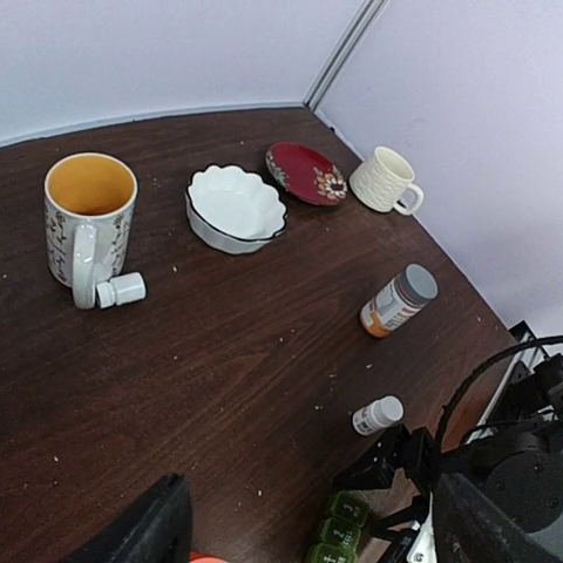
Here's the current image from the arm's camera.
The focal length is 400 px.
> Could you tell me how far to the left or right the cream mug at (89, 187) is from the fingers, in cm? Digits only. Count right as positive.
-22.7
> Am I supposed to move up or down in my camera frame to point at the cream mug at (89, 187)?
up
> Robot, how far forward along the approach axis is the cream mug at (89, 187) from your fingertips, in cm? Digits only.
29.6
